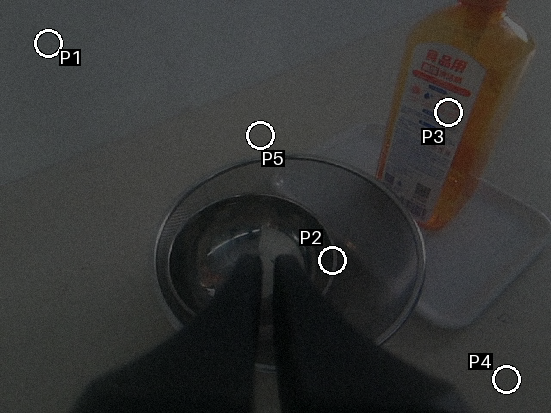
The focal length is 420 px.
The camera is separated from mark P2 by 33 cm.
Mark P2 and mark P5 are 28 cm apart.
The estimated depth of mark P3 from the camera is 35 cm.
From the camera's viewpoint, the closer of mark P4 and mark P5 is mark P4.
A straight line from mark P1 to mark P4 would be 53 cm long.
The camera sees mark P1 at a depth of 45 cm.
